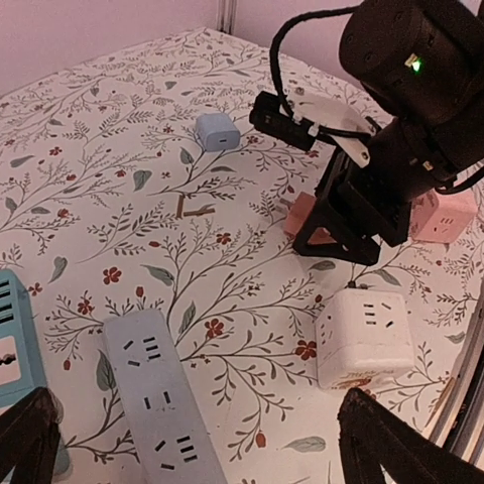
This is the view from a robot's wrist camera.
Is the teal power strip at column 3, row 353 or the grey-blue power strip at column 154, row 398 located farther from the gripper's fingertips?
a. the grey-blue power strip
b. the teal power strip
b.
Given that the white cube socket won't move, must the teal power strip at column 3, row 353 go left or right to reach it?
a. right
b. left
a.
